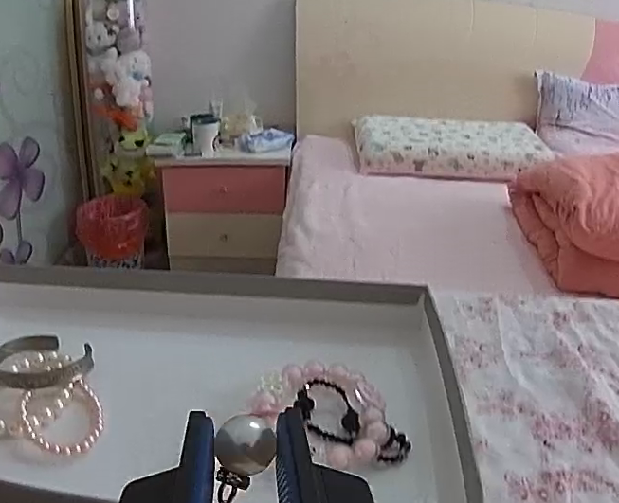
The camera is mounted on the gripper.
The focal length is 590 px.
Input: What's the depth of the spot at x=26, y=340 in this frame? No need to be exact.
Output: Approx. 34 centimetres.
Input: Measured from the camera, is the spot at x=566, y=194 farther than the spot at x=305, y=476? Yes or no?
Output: Yes.
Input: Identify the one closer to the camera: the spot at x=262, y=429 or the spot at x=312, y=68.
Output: The spot at x=262, y=429.
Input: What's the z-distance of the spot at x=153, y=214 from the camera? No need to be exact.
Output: Approx. 216 centimetres.
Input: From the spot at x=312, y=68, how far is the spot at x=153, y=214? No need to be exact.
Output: Approx. 81 centimetres.
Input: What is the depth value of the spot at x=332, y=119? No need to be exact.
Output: Approx. 217 centimetres.
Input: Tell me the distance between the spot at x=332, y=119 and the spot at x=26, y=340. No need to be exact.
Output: Approx. 193 centimetres.
